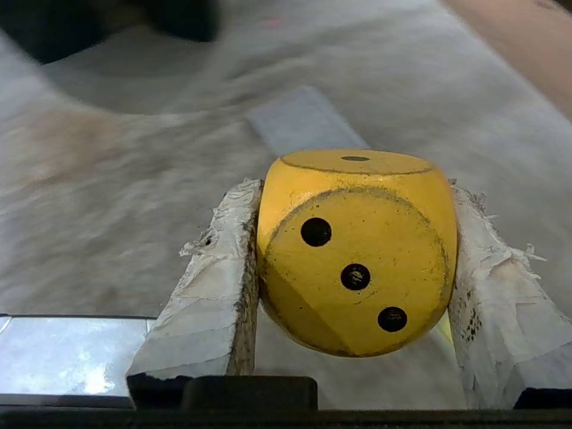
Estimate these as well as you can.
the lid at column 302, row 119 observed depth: 93 centimeters
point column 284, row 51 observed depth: 106 centimeters
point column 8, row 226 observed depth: 89 centimeters
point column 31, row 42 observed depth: 117 centimeters
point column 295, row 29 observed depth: 111 centimeters
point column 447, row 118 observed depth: 89 centimeters
